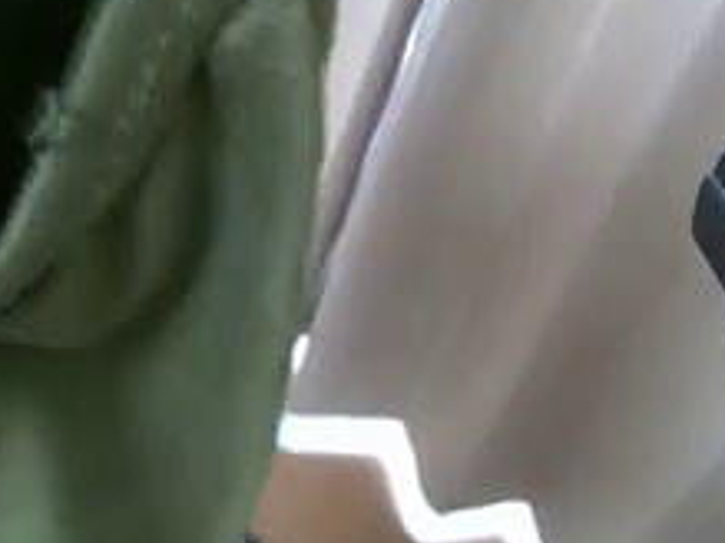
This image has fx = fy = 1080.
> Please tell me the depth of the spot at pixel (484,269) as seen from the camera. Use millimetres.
867 millimetres
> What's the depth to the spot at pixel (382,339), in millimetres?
999 millimetres
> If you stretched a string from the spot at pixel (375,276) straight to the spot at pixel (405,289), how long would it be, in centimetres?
2.8 centimetres
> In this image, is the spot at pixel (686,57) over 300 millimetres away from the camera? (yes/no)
Yes
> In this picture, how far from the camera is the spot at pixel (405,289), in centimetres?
93.3 centimetres
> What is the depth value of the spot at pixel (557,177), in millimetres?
768 millimetres
